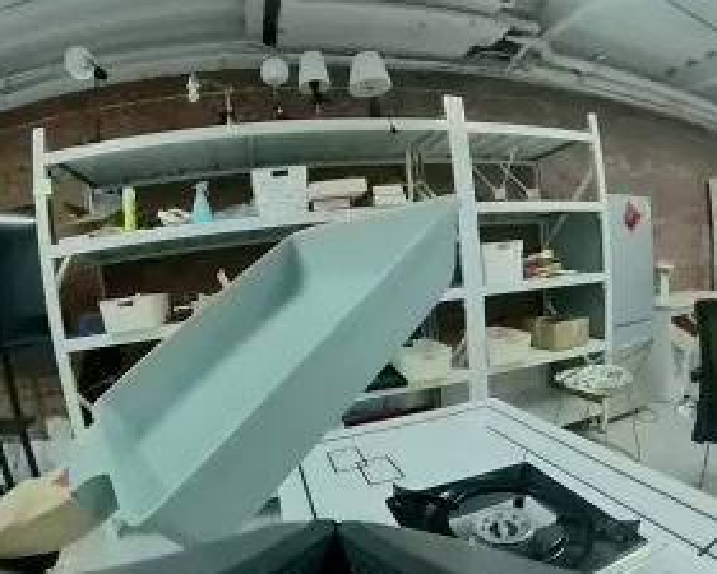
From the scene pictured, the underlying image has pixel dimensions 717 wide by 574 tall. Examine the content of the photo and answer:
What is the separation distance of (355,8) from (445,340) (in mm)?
2120

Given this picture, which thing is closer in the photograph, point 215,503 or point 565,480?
point 215,503

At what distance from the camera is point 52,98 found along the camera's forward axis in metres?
2.056

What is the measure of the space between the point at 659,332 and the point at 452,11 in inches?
106.01

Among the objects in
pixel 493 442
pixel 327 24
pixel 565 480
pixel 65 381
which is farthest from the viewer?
pixel 327 24

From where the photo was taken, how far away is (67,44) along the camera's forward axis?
6.753 ft

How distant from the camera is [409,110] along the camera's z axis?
2.628 metres

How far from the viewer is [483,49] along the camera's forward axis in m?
2.613

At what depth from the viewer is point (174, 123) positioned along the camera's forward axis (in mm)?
2255

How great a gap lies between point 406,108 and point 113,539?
321.0 cm

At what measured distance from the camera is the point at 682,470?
1.682 meters

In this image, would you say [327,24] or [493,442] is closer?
[493,442]

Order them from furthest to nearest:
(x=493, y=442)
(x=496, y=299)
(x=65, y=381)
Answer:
(x=496, y=299)
(x=65, y=381)
(x=493, y=442)

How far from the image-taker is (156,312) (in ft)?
5.285

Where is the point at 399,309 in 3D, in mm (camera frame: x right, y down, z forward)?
(18, 10, 172)

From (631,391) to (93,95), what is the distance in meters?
4.301

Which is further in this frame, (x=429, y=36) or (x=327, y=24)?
(x=429, y=36)

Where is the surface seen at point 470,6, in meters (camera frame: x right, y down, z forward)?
(0.676, -1.683, 2.052)

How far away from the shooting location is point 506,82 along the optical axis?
283.2 cm

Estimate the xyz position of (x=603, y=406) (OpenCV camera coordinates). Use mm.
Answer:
(1640, 752, 2257)

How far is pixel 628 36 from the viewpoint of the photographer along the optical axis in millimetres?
2635

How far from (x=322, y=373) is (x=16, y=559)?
17.0 cm

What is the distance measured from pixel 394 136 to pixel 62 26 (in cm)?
225.5
